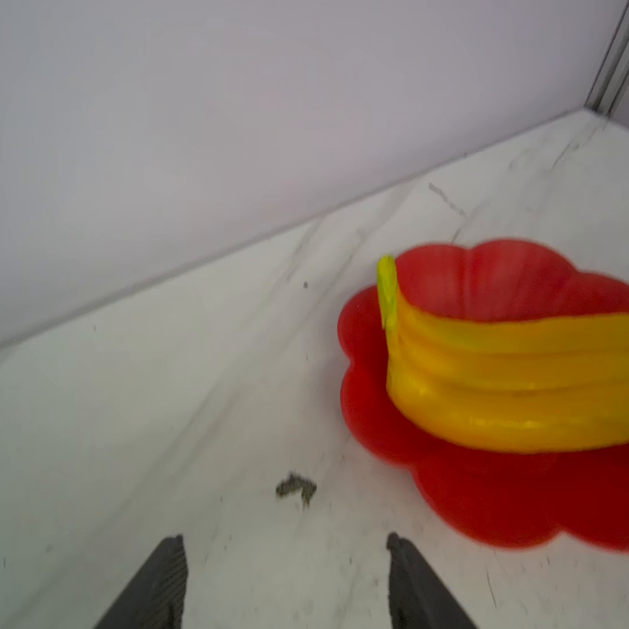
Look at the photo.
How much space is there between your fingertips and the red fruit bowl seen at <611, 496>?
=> 258 mm
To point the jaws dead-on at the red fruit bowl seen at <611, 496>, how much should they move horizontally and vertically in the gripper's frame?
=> right: 206 mm, down: 104 mm
